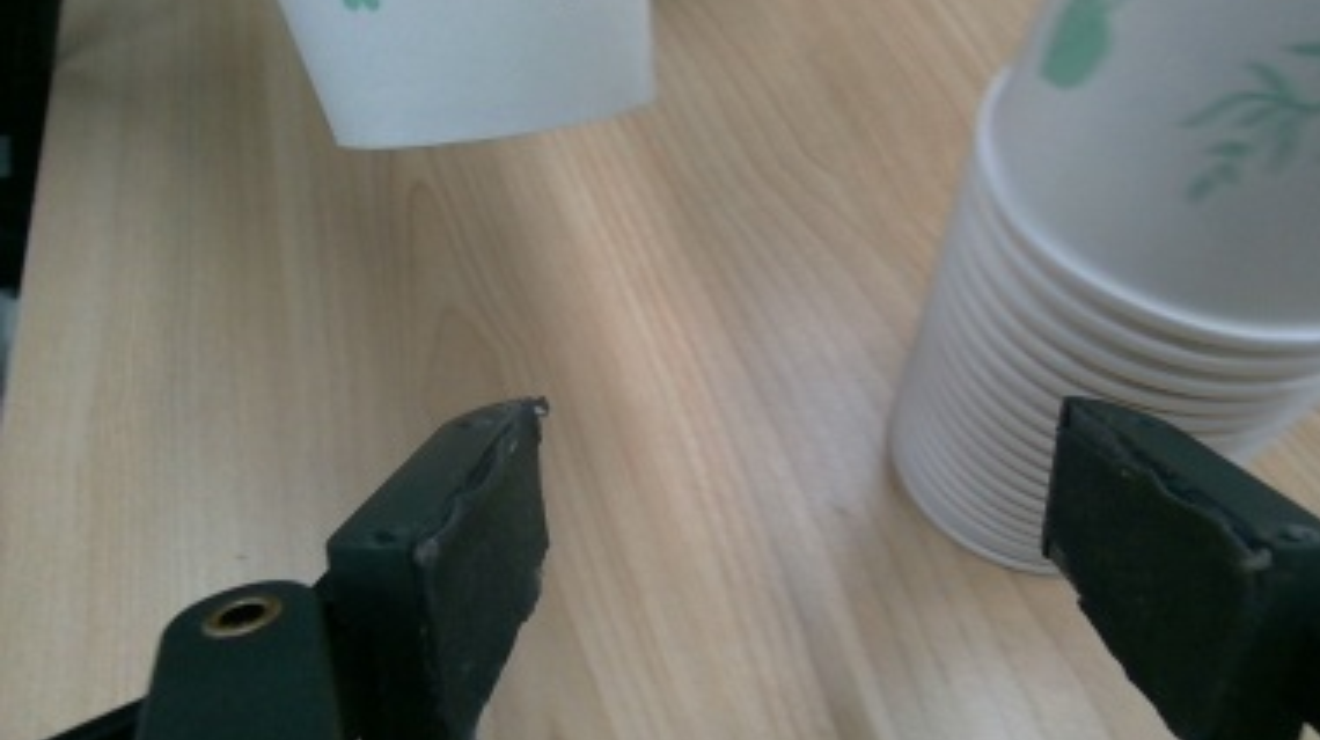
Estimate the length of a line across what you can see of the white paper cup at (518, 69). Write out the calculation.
True span ~ 5.0 cm
Opposite edges: (307, 69), (651, 69)
Span in the image = 651 - 307 = 344 px
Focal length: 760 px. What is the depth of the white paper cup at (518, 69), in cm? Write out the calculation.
Depth = focal length * true span / span in the image = 760 * 5.0 / 344 = 11.0 cm
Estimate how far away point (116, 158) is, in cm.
26.7
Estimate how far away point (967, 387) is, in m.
0.144
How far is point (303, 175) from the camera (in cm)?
25.9
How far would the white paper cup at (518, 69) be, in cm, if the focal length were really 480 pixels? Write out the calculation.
Depth = focal length * true span / span in the image = 480 * 5.0 / 344 = 7.0 cm
